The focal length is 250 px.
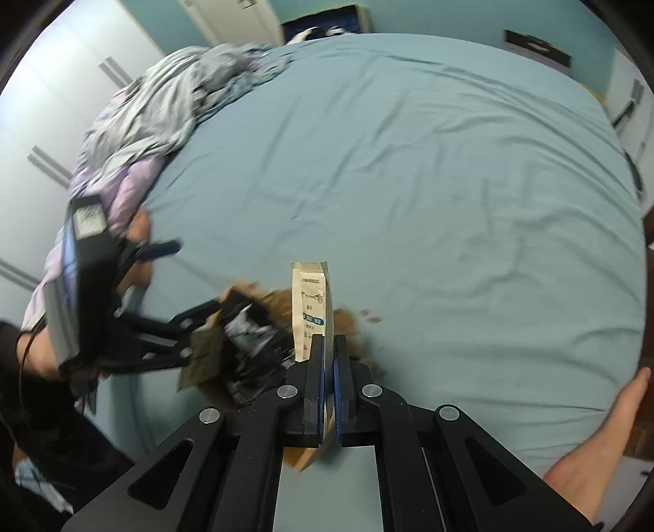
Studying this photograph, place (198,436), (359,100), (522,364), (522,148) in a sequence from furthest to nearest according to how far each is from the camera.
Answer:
1. (359,100)
2. (522,148)
3. (522,364)
4. (198,436)

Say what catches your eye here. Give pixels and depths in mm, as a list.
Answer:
- beige snack packet [313, 303]: 117 mm

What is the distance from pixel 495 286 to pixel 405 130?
11.22 inches

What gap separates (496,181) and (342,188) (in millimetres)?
219

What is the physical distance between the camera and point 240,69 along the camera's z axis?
0.648 meters

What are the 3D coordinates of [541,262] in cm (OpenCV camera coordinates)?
(24.9, -1.6, 22.2)

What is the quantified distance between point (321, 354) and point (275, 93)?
712 mm

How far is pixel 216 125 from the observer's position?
594 mm

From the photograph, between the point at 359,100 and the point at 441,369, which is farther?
the point at 359,100

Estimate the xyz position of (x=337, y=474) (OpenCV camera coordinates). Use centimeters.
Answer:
(1.1, 23.3, 23.7)

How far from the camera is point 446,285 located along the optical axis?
25.2cm

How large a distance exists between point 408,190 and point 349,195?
0.079 m

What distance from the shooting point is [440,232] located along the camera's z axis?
27.7cm

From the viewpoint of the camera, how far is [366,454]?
0.782 ft

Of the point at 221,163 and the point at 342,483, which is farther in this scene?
the point at 221,163

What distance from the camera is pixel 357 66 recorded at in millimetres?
511

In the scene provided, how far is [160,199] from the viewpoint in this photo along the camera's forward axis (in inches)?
20.90

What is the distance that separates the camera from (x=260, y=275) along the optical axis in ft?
1.073
